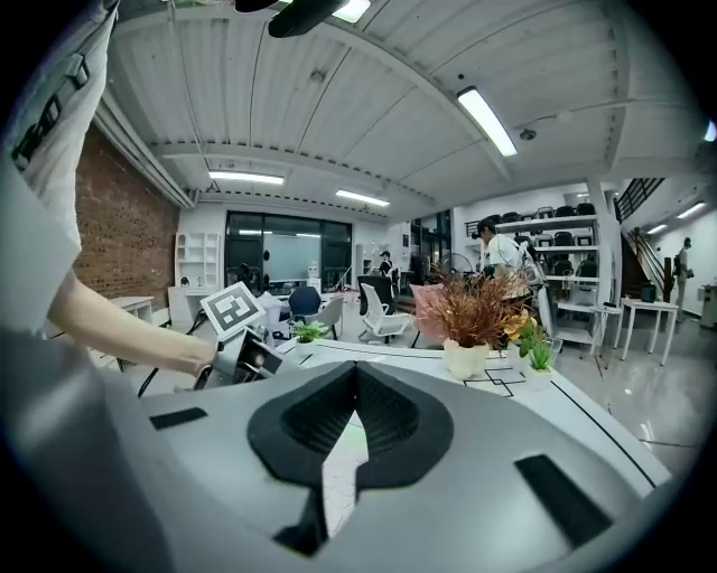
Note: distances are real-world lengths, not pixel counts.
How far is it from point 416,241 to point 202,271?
5352mm

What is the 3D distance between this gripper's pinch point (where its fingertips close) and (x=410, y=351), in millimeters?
411

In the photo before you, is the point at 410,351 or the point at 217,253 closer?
the point at 410,351

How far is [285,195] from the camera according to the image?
11.361 ft

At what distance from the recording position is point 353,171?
8.476 ft

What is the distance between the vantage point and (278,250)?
13.018 feet

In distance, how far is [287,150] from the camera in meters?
1.993

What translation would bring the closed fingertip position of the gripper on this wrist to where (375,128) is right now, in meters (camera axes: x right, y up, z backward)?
(0.211, 1.941, -1.535)

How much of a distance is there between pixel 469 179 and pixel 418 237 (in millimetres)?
2302

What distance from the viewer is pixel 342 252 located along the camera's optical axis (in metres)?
4.651

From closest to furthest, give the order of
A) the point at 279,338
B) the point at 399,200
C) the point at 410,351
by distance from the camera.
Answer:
the point at 410,351 < the point at 279,338 < the point at 399,200

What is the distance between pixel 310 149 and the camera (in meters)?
2.027

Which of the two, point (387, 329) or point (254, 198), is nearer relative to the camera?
point (387, 329)

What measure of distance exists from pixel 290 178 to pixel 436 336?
3489mm

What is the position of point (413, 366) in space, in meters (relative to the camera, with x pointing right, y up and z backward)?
(0.133, -0.205, -0.377)

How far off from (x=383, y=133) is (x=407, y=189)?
1.613m

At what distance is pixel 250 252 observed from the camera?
12.027ft

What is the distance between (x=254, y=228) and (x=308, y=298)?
2.805m

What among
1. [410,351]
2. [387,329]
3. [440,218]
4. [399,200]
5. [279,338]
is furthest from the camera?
[440,218]

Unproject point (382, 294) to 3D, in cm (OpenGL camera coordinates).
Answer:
(29.9, -15.9, -214.2)

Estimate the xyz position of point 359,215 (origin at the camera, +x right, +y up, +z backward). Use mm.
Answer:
(-2, 1845, -4473)

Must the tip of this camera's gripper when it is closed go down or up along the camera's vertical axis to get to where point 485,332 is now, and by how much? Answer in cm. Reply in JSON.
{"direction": "down", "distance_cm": 5.3}

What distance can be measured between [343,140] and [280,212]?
2597 millimetres

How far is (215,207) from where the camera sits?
2.960 meters

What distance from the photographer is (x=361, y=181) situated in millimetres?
2704

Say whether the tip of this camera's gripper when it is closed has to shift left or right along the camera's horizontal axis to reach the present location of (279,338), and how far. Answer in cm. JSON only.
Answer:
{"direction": "left", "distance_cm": 108.2}

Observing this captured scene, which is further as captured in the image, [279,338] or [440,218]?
[440,218]
